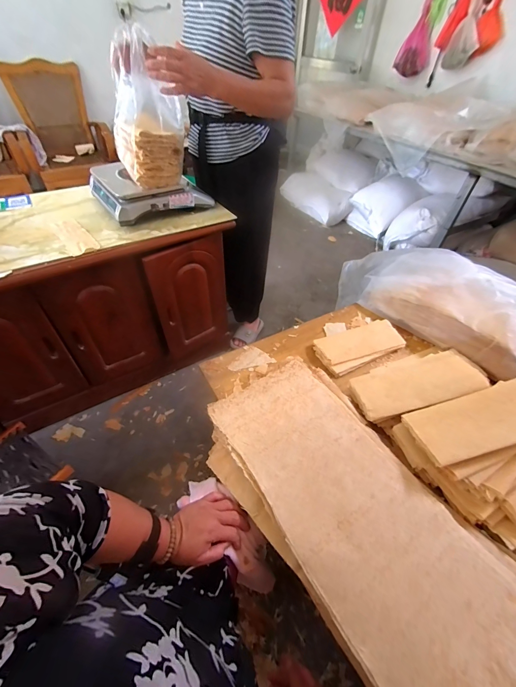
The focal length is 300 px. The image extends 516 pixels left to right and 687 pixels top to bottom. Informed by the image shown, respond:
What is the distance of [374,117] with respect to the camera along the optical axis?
82.47 inches

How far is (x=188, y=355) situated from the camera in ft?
4.480

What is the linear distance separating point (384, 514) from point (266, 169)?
3.697 feet

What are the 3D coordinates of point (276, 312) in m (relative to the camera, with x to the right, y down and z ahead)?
(0.112, -0.191, 1.842)

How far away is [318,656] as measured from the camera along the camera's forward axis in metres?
0.778

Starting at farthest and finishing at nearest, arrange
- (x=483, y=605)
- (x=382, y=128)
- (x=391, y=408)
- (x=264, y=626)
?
(x=382, y=128) → (x=264, y=626) → (x=391, y=408) → (x=483, y=605)

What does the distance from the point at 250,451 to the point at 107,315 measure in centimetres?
76.8

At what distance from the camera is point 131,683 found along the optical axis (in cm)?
20.3

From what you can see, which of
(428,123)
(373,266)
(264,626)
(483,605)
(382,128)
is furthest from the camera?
(382,128)

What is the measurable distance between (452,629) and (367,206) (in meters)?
2.538

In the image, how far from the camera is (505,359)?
788 mm

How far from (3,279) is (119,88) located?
0.674 metres

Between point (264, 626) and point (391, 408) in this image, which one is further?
point (264, 626)

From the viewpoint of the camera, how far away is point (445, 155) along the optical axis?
5.862 ft

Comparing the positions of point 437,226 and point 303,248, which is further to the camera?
point 303,248

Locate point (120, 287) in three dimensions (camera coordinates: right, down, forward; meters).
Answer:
(-0.465, -0.188, 1.000)

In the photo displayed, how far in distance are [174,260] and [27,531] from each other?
897mm

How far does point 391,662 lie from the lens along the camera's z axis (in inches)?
16.30

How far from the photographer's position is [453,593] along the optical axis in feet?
1.528

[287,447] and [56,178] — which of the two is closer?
[287,447]

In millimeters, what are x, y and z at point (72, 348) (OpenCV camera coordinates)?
(-668, 17, 1068)

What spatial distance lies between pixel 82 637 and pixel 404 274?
1.132 metres

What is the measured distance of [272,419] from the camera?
65.5cm
